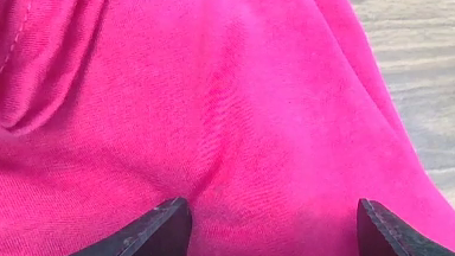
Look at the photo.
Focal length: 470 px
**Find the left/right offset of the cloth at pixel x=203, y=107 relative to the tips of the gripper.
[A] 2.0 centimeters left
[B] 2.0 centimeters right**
A

